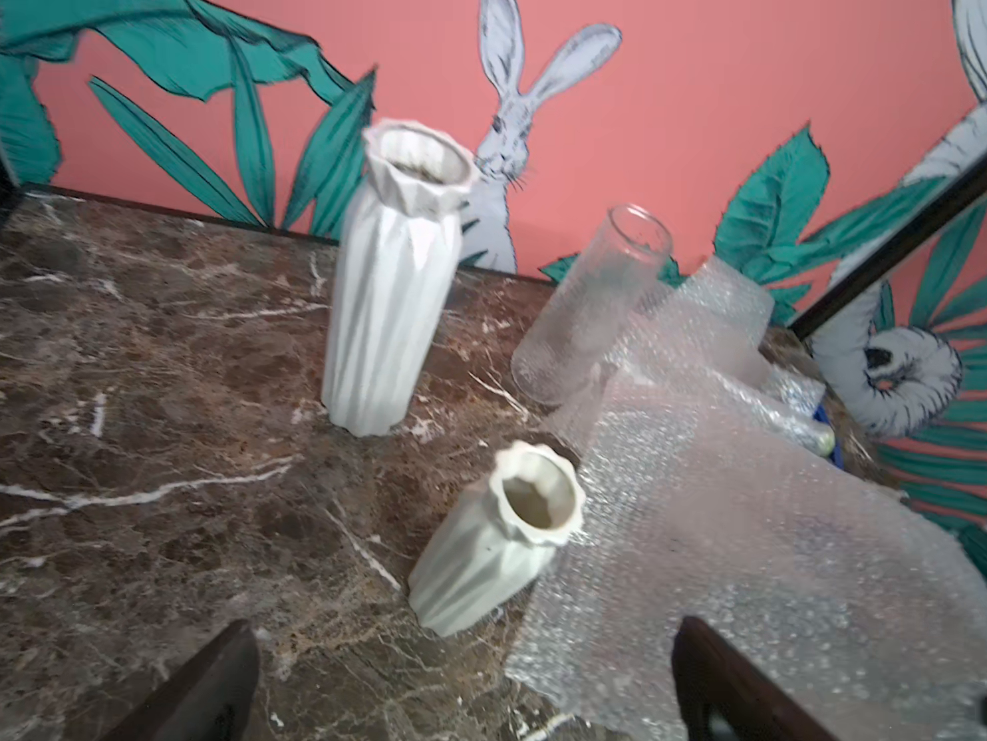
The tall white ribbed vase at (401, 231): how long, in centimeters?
Roughly 24.0 centimetres.
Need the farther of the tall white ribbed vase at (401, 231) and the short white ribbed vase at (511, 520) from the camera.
The tall white ribbed vase, by depth.
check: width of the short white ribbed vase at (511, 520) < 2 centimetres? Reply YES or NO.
NO
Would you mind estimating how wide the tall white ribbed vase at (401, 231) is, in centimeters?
Looks like 7.4 centimetres.
